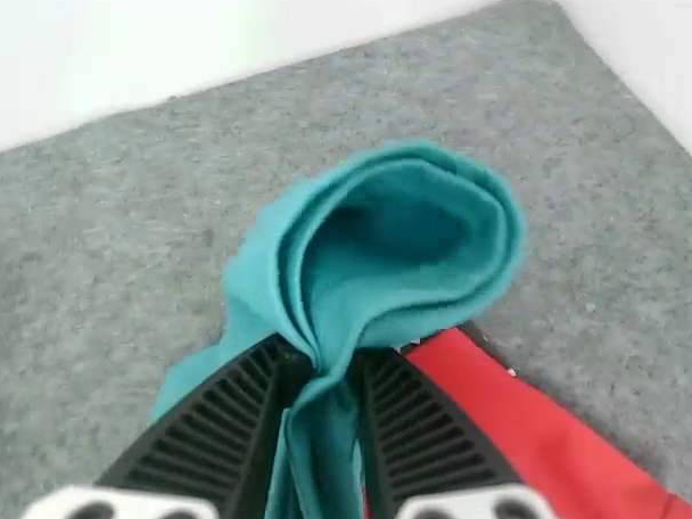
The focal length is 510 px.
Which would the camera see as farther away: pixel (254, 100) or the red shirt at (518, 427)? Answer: pixel (254, 100)
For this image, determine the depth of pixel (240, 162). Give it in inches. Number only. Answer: 15.2
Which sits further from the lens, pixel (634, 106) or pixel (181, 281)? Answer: pixel (634, 106)
